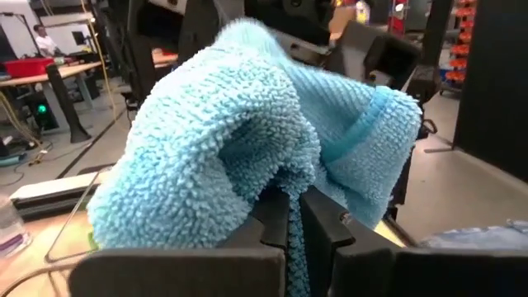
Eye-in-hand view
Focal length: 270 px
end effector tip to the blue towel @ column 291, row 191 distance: 1.8 centimetres
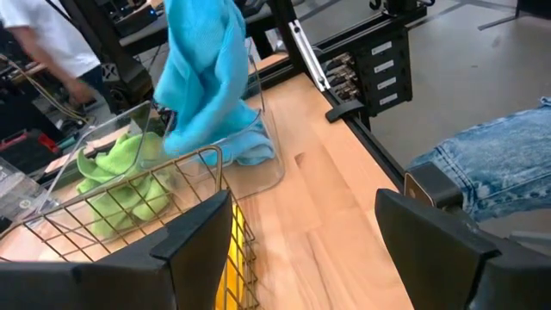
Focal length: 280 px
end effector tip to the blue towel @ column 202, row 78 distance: 29.5 centimetres
